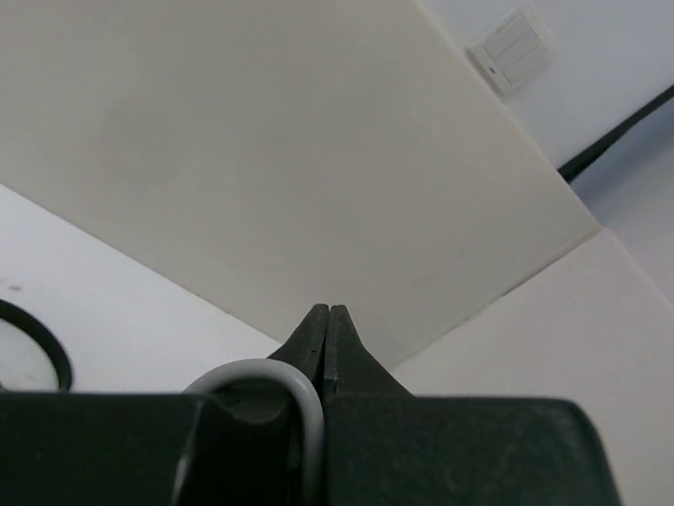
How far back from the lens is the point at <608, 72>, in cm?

65.7 centimetres

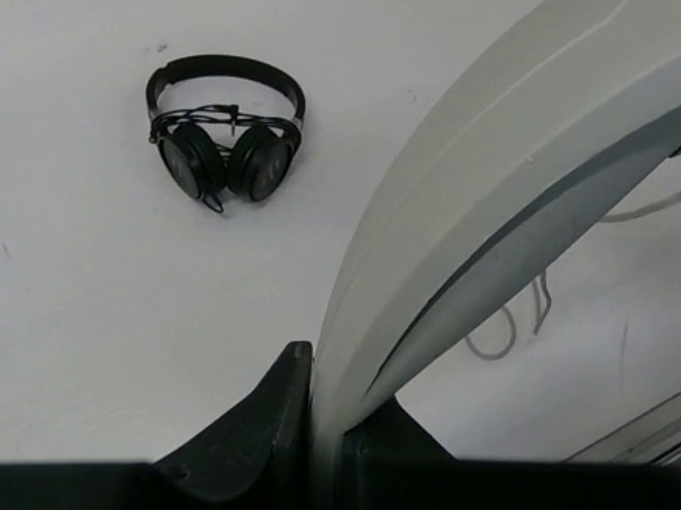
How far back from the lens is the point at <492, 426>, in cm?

54.6 centimetres

